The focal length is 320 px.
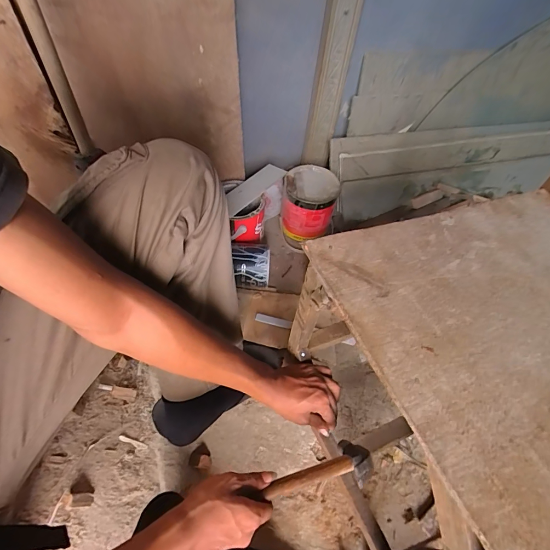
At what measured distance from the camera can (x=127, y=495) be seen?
1.899 ft

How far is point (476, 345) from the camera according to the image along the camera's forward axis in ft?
0.996

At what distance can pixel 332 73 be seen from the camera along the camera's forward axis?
0.805 metres

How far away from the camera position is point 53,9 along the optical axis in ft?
1.805

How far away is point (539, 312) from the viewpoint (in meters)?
0.335

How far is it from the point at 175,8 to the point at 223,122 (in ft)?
0.716

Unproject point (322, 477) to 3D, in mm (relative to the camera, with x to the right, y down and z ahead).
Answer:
(62, 263, 421)

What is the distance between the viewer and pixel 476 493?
228 mm

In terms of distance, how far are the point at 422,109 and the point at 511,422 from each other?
37.86 inches

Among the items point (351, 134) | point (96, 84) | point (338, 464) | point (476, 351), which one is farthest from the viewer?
point (351, 134)

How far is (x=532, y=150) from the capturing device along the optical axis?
1.110 meters

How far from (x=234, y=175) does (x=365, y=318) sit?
2.176 ft

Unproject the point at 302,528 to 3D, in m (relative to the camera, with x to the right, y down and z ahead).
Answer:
(0.045, 0.424, 0.543)

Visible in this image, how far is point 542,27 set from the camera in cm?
98.5

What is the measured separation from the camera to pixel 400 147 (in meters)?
0.975

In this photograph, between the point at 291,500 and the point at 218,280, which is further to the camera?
the point at 291,500

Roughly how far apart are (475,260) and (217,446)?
1.745 feet

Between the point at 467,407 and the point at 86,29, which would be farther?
the point at 86,29

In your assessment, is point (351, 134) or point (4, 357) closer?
point (4, 357)

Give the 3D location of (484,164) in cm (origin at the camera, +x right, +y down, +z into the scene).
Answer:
(70.5, -37.3, 109.2)

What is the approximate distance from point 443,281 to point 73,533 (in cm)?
69.7

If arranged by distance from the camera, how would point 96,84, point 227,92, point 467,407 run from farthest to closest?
point 227,92 > point 96,84 > point 467,407
